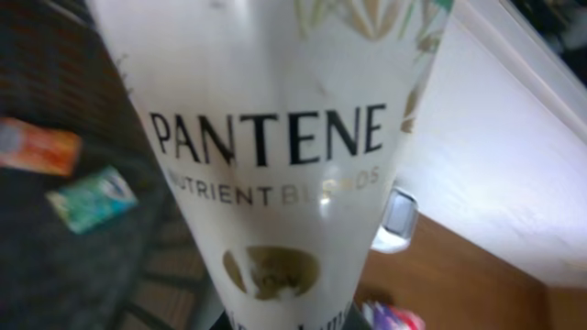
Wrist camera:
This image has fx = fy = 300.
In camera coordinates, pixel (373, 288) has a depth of 610 mm.
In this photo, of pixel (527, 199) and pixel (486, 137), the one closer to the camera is pixel (486, 137).
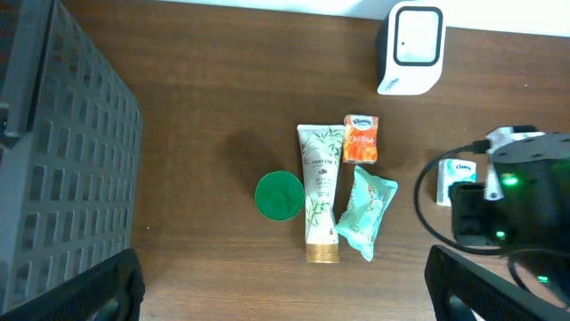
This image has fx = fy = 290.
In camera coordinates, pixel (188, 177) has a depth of 460 mm.
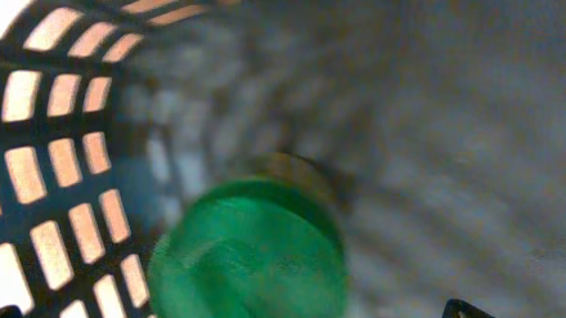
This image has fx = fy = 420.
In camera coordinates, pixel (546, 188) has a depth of 202 mm.
